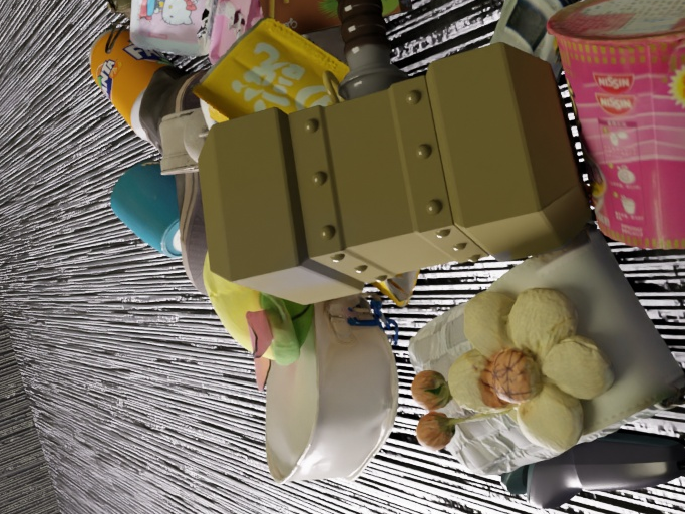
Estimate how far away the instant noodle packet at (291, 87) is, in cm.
68.4
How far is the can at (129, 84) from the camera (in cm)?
103.1
